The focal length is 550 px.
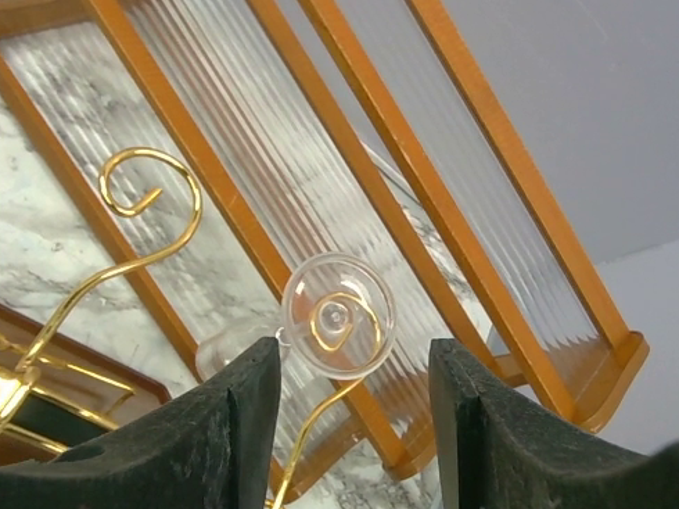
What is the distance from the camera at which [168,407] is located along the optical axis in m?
0.096

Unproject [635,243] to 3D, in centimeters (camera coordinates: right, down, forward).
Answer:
(35.8, -1.4, 63.4)

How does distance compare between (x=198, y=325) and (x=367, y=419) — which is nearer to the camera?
(x=367, y=419)

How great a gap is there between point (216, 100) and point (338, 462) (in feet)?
1.275

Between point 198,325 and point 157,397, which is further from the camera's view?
point 198,325

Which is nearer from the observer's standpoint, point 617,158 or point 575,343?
point 575,343

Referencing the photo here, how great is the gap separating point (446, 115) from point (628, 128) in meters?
0.283

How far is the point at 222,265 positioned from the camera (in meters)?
0.547

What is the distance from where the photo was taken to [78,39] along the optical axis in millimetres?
540

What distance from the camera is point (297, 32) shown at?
1.535 feet

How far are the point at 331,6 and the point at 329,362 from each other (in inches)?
7.70

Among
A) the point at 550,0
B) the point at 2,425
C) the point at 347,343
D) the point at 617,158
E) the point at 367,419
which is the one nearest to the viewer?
the point at 2,425

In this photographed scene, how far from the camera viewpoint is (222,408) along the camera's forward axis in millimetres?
95

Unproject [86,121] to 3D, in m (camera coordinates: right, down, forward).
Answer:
(-0.231, -0.121, 0.522)

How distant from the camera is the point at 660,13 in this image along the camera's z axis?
437 mm

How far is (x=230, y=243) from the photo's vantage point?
1.832 feet

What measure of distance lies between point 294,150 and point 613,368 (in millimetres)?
395

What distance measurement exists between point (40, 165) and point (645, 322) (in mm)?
617

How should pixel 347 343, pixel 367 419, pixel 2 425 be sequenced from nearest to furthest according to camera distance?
pixel 2 425, pixel 347 343, pixel 367 419

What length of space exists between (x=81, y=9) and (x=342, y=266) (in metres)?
0.402

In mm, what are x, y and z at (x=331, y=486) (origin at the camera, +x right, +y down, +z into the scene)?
(-8, 232, 536)

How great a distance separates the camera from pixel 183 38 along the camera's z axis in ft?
1.848

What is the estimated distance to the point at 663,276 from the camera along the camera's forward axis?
58.8 centimetres
